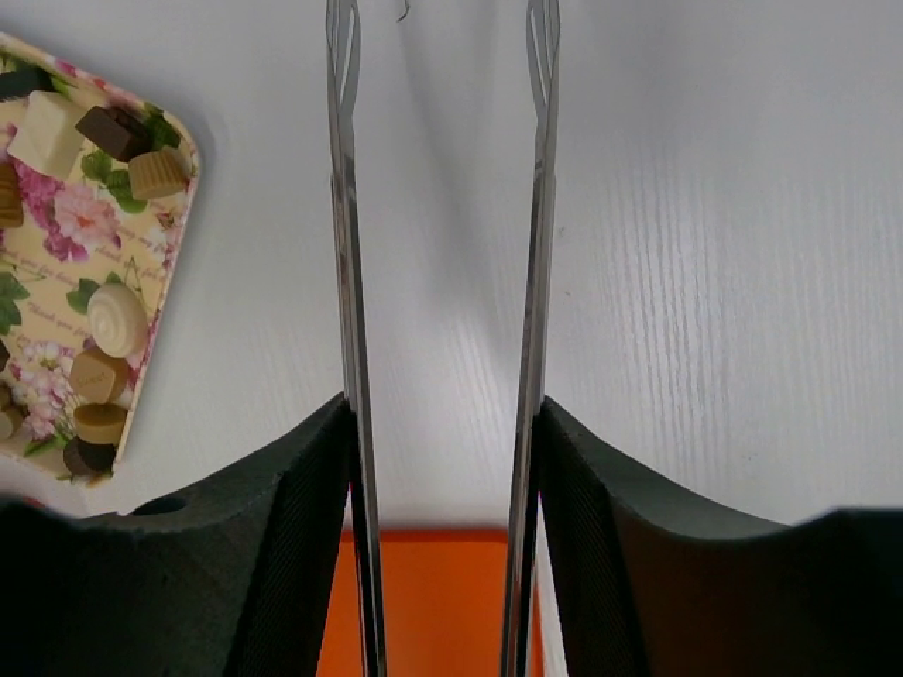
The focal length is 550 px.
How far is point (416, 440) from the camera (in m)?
0.287
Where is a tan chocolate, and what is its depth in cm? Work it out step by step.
Position in the image: (99, 377)
Edges: (72, 364), (123, 388)
Span in the image = √((123 - 72)² + (388 - 364)²) = 56 px
Physical span ≈ 2.8 cm
Distance = focal length · physical span / span in the image = 550 · 2.8 / 56 = 27.5 cm
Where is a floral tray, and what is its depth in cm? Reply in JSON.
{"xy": [86, 236], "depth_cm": 27.5}
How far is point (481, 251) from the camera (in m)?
0.256
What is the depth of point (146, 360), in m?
0.275
